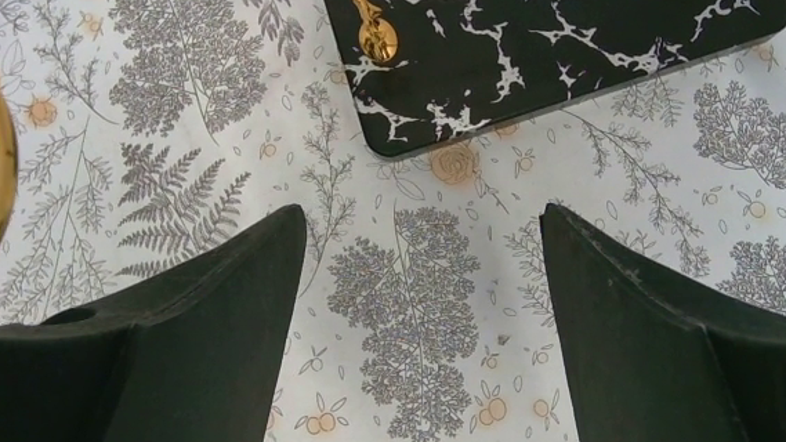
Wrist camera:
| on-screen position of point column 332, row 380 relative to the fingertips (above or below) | below |
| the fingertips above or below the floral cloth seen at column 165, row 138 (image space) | below |
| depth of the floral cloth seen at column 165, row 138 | 0.348 m |
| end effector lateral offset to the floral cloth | 0.169 m to the left |
